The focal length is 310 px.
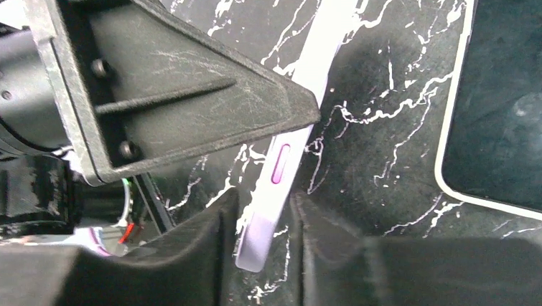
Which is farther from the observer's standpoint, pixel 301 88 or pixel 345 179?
pixel 345 179

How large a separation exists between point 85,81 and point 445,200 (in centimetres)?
17.4

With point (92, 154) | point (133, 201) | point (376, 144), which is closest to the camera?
point (92, 154)

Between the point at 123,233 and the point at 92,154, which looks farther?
the point at 123,233

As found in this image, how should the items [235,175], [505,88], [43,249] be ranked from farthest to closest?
[235,175]
[505,88]
[43,249]

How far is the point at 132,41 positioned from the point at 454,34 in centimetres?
16.4

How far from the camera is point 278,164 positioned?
13.2 cm

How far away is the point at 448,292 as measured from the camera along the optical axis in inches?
1.18

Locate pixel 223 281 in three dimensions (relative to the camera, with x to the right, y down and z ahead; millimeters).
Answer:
(-19, 53, 127)

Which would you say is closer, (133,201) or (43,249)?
(43,249)

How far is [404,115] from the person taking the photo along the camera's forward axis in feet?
0.60

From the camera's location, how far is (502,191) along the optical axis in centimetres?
14.4

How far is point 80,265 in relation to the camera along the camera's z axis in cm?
4.0

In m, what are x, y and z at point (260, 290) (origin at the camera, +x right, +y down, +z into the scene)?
(-0.008, 0.108, 0.242)

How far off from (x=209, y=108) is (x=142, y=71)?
28 millimetres

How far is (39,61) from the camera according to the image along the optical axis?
0.13 metres

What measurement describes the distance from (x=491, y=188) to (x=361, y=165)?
0.07m

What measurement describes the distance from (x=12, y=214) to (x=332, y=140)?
10.94 inches

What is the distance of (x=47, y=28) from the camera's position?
101 mm

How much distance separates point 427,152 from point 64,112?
0.562ft

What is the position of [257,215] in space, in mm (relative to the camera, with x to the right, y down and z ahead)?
(-6, 27, 135)

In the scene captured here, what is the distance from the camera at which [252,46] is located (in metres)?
0.27

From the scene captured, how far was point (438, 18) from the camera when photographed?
0.576ft
